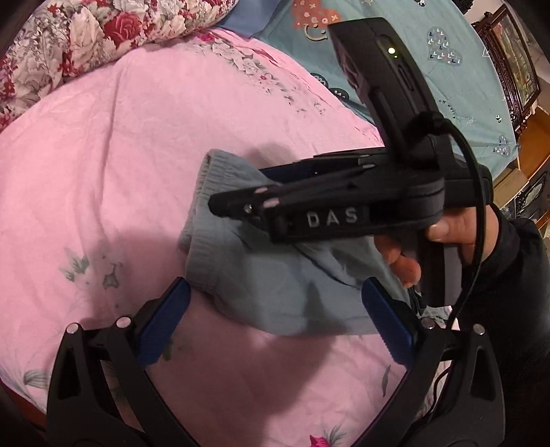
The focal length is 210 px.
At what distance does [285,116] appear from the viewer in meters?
0.326

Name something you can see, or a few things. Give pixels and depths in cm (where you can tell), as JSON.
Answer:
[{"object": "teal patterned sheet", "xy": [430, 52]}, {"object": "pink bed sheet", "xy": [120, 155], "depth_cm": 12.8}]

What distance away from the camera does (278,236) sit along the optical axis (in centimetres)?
8.7

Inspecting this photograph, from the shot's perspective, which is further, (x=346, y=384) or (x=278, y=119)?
(x=278, y=119)

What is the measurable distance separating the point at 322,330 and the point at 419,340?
0.308 ft

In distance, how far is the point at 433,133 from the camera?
65 mm

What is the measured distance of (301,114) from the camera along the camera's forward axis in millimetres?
371

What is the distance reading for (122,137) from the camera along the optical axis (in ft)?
0.447

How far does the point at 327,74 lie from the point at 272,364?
0.708 m

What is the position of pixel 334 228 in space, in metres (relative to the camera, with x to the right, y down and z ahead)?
(0.023, 0.004, 0.080)

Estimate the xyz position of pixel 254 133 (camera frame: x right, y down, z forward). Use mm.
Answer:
(-25, -107, 249)

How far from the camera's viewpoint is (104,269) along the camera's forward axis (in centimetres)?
8.4

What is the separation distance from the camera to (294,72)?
47.5cm

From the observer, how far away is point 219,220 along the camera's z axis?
0.138m

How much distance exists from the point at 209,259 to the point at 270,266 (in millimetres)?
43

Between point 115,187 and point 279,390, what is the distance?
171 millimetres

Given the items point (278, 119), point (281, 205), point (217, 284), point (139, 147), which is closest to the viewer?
point (281, 205)

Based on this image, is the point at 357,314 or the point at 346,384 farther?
the point at 357,314
